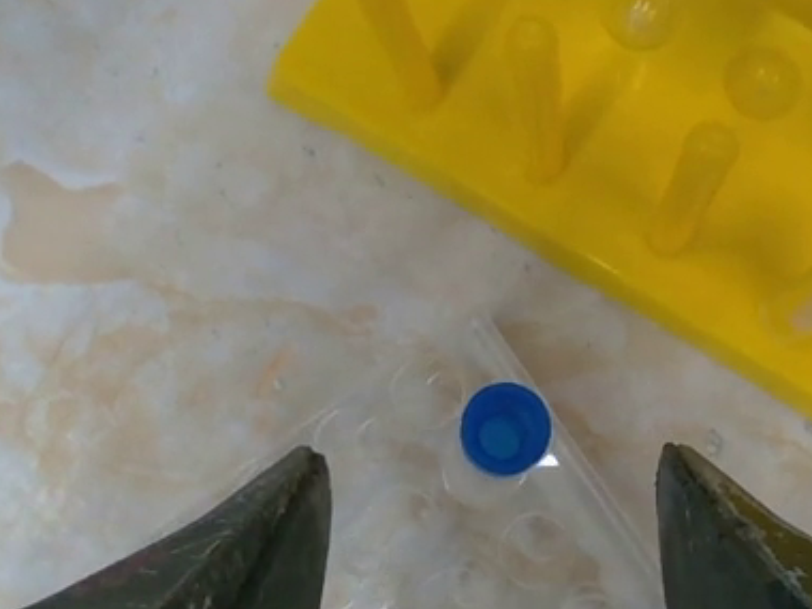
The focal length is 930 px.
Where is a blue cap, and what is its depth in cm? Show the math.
Location: (503, 415)
Edges: (505, 383), (505, 475)
Span in the image = 475 - 383 = 92 px
Actual span: about 1.3 cm
Depth = focal length * actual span / span in the image = 930 * 1.3 / 92 = 13.1 cm
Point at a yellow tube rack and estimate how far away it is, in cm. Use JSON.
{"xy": [597, 37], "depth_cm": 20.9}
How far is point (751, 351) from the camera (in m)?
0.202
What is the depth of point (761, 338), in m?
0.202
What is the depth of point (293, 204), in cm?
22.4
